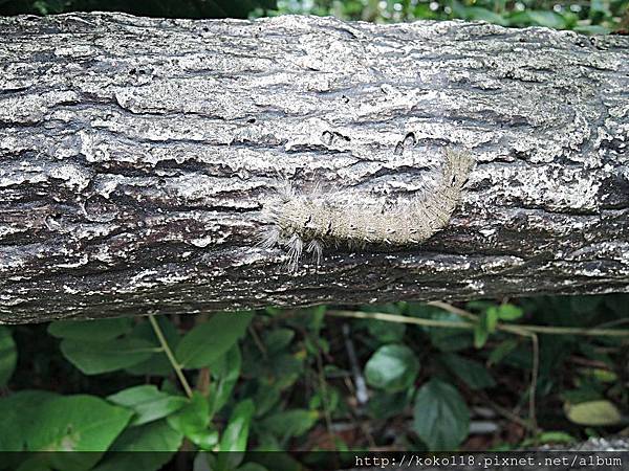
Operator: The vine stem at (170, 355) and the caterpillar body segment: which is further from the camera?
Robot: vine stem
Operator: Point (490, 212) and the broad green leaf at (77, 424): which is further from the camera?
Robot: broad green leaf at (77, 424)
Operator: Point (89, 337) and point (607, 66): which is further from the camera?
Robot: point (89, 337)
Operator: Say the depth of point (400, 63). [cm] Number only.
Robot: 30.3
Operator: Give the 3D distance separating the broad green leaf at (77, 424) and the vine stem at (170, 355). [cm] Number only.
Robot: 4.5
